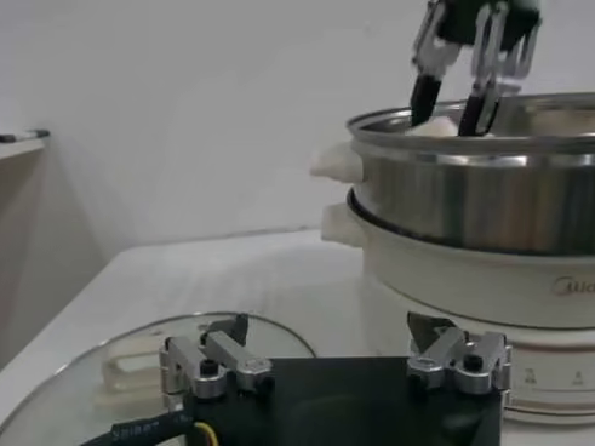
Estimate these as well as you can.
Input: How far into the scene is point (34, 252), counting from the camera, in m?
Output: About 0.740 metres from the camera.
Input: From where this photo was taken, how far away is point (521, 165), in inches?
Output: Depth: 8.9 inches.
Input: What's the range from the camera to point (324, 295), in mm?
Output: 511 millimetres from the camera.
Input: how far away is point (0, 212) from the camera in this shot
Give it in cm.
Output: Point (0, 212) sits about 71.3 centimetres away.
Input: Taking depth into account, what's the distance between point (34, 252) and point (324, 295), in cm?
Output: Roughly 56.8 centimetres.
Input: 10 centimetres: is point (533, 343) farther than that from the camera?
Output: Yes.
